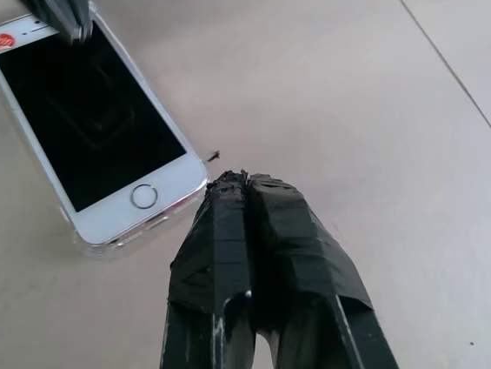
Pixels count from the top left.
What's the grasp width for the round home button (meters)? Around 0.011 meters across.
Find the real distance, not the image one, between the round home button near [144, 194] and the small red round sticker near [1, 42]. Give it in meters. That's roughly 0.102 meters.
